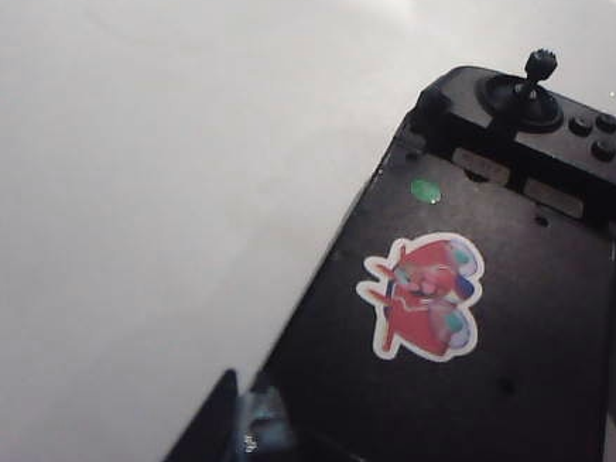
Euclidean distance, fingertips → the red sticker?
9.4 cm.
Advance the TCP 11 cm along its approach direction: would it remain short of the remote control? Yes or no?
No.
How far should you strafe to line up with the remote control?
Right by 4.9 cm.
